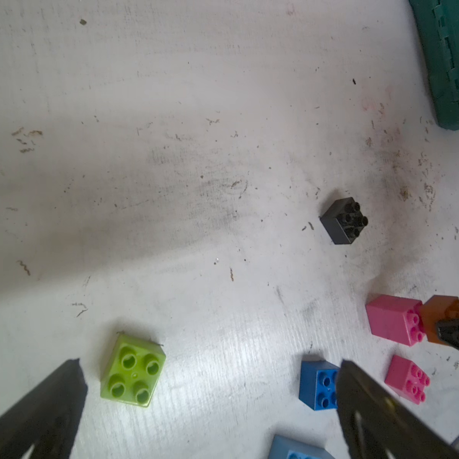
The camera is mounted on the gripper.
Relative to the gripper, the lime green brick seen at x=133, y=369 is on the left.
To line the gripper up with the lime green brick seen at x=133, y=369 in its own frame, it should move 48 millimetres left and 60 millimetres down.
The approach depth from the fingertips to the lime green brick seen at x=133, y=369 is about 45 millimetres.
